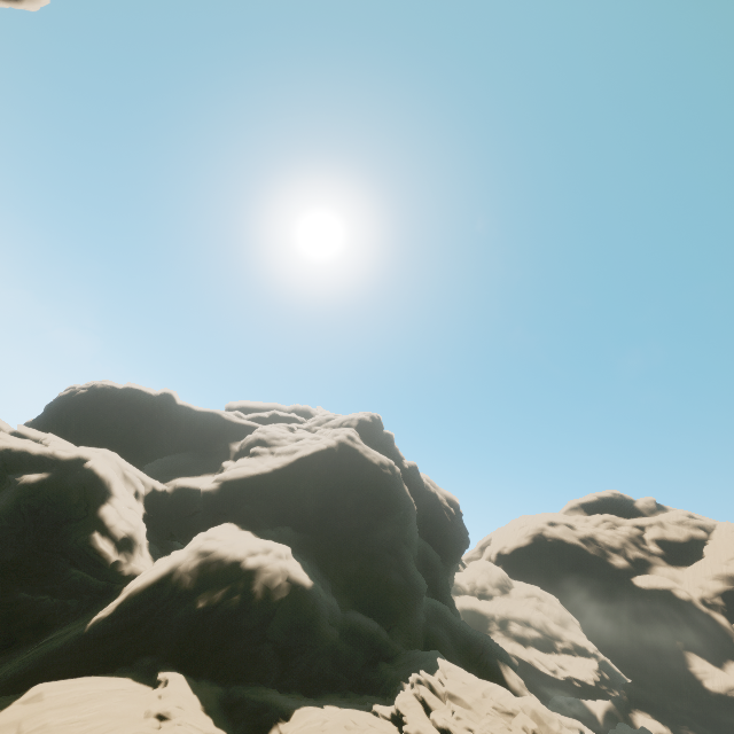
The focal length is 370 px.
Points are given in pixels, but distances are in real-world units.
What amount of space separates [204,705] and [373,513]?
2364cm

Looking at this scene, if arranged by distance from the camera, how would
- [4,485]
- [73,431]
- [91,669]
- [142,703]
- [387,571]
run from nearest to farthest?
[142,703] → [91,669] → [4,485] → [387,571] → [73,431]

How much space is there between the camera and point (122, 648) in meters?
19.0

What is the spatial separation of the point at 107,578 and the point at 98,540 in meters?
3.37

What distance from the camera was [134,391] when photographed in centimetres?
4897

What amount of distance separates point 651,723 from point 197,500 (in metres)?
104

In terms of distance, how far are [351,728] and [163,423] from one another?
41712mm

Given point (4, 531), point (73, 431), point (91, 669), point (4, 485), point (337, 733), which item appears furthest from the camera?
point (73, 431)

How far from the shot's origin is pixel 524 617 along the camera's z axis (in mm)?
72312

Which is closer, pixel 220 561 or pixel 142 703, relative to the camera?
pixel 142 703

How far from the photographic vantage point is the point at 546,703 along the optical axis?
65312mm

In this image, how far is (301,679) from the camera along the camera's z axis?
22375mm

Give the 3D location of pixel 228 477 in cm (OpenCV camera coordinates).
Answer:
(-1286, 1030, 3416)

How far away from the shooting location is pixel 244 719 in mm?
16797

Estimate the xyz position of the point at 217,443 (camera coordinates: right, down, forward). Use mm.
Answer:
(-19116, 9741, 46875)

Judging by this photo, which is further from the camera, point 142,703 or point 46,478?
point 46,478

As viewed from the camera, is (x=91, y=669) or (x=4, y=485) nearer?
(x=91, y=669)

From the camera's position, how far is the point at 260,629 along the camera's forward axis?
21.3 meters

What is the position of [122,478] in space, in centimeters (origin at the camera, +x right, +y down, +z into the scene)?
(-1870, 854, 2803)

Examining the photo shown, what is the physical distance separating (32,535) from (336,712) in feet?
64.5

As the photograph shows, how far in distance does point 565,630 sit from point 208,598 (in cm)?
7699

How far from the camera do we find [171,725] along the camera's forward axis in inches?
559

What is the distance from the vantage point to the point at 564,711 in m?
77.1
